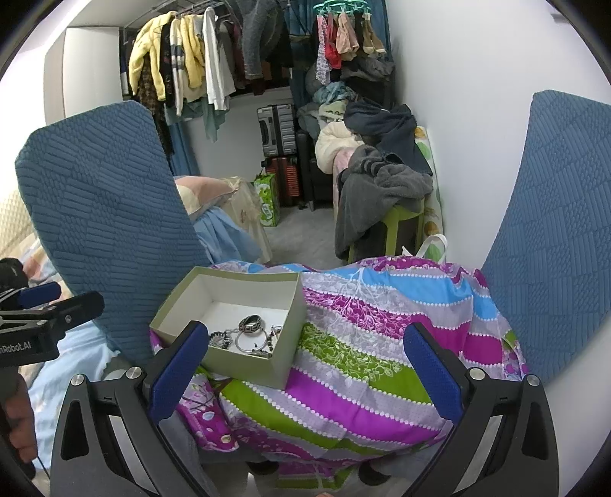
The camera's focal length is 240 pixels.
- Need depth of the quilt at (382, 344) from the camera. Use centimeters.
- Somewhere near 38.8 centimeters.
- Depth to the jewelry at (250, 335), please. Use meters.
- Looks like 0.442 meters.
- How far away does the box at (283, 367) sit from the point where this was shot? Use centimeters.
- The depth is 32.3 centimeters.
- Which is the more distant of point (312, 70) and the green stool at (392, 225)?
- That would be point (312, 70).
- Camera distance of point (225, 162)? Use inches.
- I'd say 89.4 inches.
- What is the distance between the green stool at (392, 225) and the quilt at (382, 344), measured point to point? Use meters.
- approx 0.535 meters
